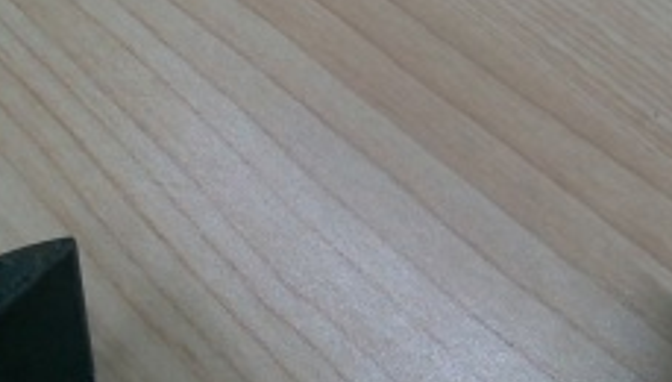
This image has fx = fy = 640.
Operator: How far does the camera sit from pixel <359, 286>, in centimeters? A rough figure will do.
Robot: It's 10 cm away.
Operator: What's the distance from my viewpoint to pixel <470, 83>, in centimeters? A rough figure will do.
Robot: That's 12 cm.
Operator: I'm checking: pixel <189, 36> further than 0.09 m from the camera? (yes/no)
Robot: yes
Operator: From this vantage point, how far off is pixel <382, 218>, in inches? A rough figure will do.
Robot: Maybe 4 in.
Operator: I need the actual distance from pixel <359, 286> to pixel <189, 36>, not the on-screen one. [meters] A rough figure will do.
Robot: 0.06 m
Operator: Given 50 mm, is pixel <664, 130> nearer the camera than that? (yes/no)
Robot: no
